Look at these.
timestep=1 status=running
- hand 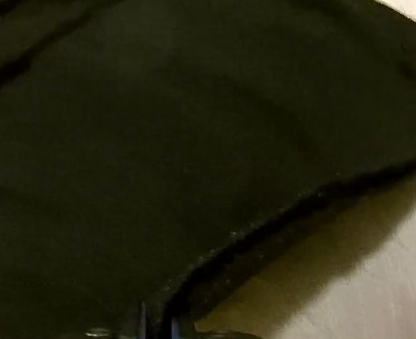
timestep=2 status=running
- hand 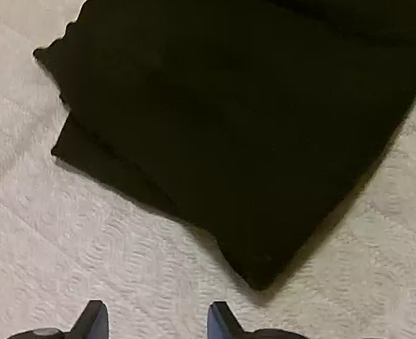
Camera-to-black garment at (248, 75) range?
33.0cm
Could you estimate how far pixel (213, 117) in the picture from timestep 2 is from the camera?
31.5cm
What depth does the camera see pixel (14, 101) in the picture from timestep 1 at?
31.6cm
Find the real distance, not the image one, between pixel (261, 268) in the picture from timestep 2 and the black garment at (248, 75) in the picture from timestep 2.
14.0cm
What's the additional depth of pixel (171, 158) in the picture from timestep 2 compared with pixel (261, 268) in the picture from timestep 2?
4.3cm
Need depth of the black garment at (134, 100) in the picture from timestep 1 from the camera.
30.3cm
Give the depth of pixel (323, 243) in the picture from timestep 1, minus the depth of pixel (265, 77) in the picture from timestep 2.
-8.4cm
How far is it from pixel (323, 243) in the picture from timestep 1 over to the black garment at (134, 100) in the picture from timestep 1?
15.0cm
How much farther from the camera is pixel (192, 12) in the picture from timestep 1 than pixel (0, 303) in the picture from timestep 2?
8.7cm
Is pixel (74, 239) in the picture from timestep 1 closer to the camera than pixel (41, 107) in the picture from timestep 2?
Yes
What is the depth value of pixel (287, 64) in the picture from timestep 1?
31.6cm
